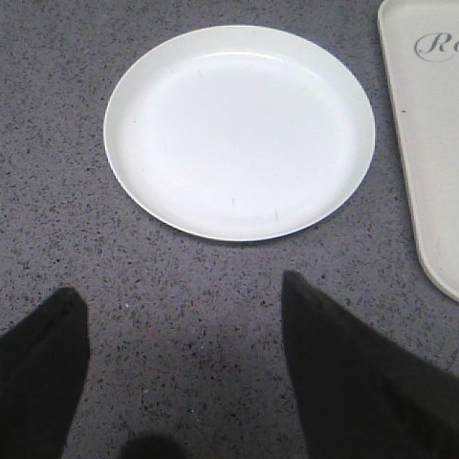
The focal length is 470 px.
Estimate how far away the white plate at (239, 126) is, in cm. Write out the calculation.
Real size ≈ 18.3 cm
Edge pixels: (104, 133), (374, 133)
Size in the image = 374 - 104 = 270 px
Depth = focal length · real size / size in the image = 470 · 18.3 / 270 = 31.9 cm
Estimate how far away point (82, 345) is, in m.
0.11
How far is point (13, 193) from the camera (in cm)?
33.0
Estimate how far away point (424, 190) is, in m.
0.31
